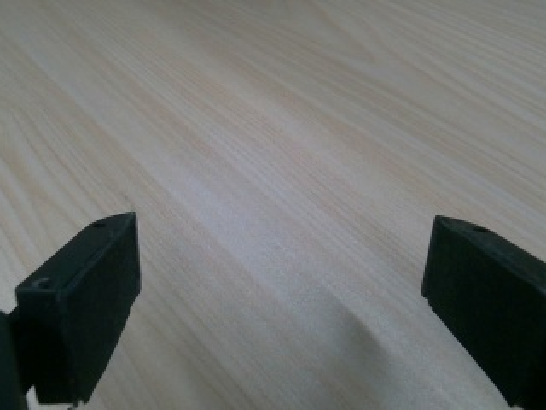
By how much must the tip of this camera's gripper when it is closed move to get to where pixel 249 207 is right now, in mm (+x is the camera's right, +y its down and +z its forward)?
(-9, -5, 31)

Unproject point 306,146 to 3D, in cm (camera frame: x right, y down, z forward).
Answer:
(1.4, -2.6, 16.4)

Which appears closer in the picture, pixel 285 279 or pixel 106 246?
pixel 106 246

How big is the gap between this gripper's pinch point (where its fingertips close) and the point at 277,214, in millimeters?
31

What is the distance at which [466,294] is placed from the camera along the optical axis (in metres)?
0.080

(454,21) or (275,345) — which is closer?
(275,345)

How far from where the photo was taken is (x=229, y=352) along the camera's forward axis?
0.378 feet

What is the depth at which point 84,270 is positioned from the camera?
6.5 cm

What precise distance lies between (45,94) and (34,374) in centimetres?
14.7

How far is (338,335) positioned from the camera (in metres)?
0.122

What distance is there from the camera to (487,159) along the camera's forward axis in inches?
6.69

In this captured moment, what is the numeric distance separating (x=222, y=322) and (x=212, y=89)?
0.362 ft

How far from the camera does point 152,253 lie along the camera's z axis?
0.130 m

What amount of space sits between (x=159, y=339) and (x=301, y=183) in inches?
3.12

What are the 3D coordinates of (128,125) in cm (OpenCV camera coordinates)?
(-6.4, -3.5, 16.0)

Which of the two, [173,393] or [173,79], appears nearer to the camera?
[173,393]

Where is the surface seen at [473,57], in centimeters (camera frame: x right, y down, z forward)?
(10.9, -8.1, 21.1)

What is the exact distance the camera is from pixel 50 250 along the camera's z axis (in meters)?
0.126

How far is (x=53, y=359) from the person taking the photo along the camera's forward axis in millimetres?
61

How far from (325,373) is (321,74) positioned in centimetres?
14.0

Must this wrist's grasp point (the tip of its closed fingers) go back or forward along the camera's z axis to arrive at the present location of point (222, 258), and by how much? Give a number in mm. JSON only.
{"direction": "forward", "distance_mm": 19}

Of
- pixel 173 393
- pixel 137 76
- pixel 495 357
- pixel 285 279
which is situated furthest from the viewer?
pixel 137 76

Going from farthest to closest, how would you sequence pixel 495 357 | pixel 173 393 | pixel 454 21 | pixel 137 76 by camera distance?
pixel 454 21
pixel 137 76
pixel 173 393
pixel 495 357

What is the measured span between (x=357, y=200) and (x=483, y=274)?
7.8 cm

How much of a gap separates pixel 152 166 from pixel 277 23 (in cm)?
11.9

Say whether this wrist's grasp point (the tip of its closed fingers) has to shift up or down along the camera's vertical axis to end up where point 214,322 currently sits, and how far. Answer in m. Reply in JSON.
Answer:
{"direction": "down", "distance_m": 0.032}

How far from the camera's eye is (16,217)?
13.1cm
